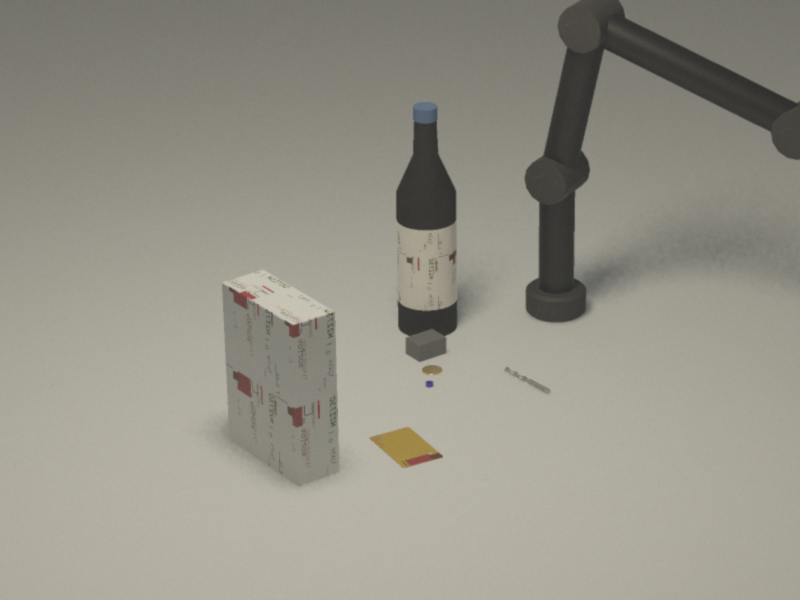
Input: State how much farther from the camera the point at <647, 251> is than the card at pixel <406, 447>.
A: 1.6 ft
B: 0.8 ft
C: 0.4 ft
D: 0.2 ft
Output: A
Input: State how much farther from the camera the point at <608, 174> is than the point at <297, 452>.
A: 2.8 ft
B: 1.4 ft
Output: A
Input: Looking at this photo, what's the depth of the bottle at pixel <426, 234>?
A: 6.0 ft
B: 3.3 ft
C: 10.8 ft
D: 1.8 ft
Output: C
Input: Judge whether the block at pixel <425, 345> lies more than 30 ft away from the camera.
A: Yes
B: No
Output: B
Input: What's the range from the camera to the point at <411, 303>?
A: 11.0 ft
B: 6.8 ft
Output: A
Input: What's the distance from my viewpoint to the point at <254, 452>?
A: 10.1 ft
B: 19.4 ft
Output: A
